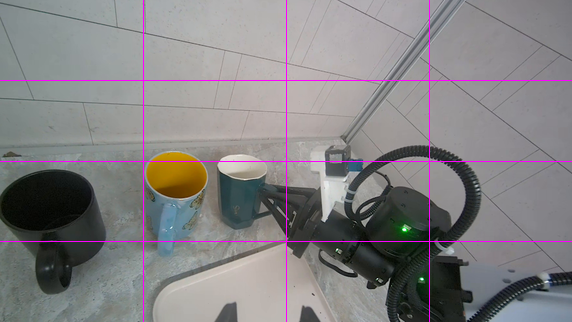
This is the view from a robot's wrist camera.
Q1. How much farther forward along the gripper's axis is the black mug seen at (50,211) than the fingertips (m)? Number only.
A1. 0.191

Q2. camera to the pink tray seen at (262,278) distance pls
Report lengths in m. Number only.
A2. 0.386

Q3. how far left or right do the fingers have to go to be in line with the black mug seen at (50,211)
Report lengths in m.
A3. left 0.289

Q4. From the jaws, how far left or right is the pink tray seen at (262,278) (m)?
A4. left 0.004

